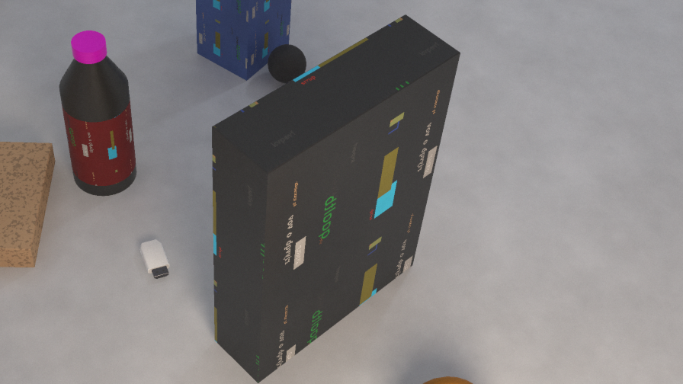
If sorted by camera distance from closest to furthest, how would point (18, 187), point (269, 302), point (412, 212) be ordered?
point (269, 302), point (412, 212), point (18, 187)

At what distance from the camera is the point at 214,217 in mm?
788

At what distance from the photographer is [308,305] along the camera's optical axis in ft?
2.856

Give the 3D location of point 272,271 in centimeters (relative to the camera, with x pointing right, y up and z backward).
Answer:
(-5.2, -6.0, -78.3)

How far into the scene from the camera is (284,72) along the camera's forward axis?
111.9 cm

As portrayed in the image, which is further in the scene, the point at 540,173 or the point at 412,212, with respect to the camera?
the point at 540,173

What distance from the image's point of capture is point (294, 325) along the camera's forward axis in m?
0.875

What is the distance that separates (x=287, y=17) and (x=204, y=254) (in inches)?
12.40

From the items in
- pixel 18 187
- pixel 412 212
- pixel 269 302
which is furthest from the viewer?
pixel 18 187

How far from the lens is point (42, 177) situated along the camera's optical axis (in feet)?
3.247

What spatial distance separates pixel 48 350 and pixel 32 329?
0.028 metres

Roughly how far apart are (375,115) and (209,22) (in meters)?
0.425

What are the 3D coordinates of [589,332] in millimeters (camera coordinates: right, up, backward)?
(231, -131, -959)

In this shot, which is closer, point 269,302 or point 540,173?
point 269,302

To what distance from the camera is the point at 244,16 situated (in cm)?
107.9

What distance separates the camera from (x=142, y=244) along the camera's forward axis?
38.32 inches

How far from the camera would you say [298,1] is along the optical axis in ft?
4.083

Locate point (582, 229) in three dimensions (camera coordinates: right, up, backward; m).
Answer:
(0.244, -0.038, -1.042)

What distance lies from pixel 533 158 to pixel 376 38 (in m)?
0.368

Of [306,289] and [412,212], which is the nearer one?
[306,289]

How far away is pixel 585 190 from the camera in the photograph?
3.538ft

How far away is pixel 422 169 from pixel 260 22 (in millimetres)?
323

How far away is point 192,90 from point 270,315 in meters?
0.382
